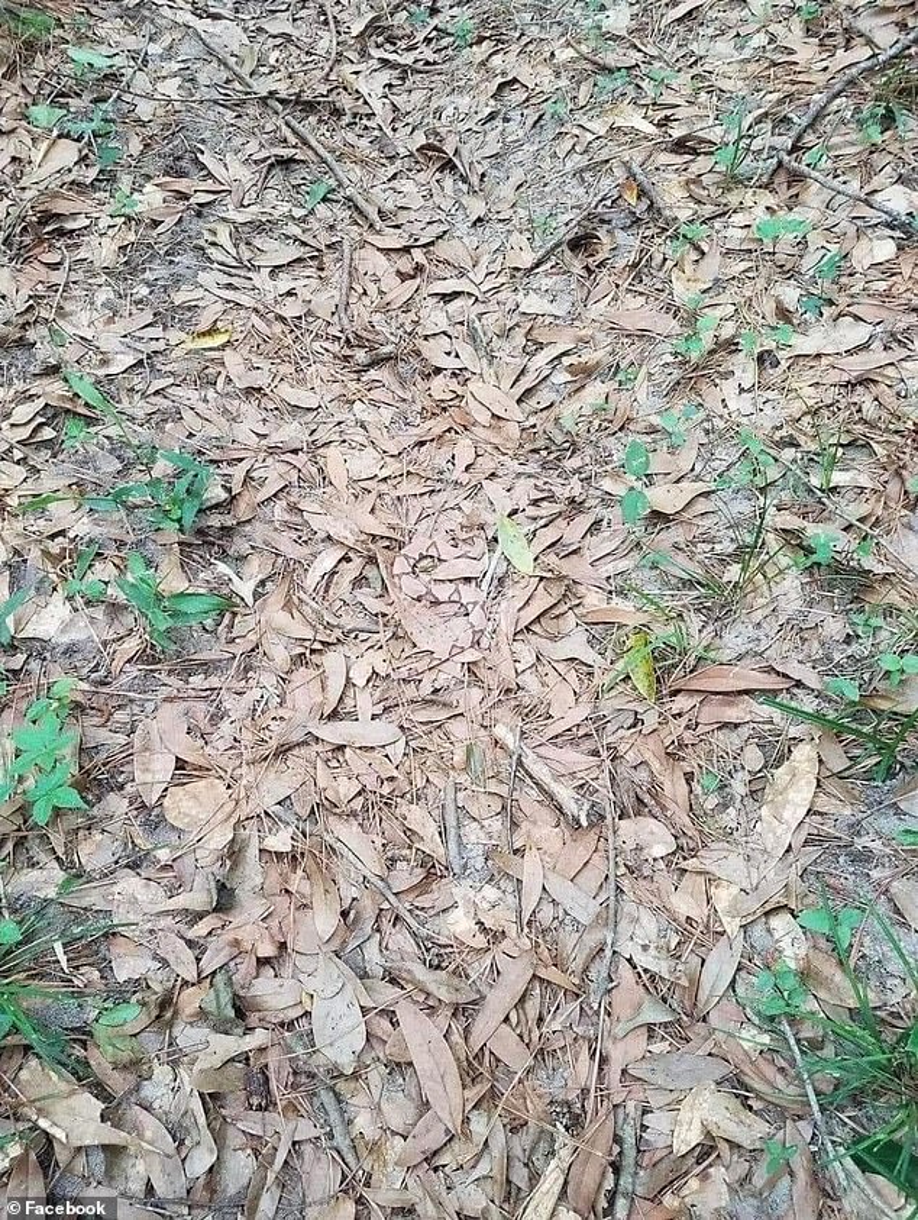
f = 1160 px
- What's the grasp width for the dry brown leaf at (433, 1065)? Tell me briefly.
- 2.5 centimetres wide.
- What depth would a depth sensor at the camera report for the dry brown leaf at (433, 1065)? Tell me briefly.
- Looks like 75.1 centimetres.
- Looking at this photo, what's the depth of the thin stick at (613, 899)? Answer in a sentence.
- The camera is 80.5 centimetres from the thin stick at (613, 899).
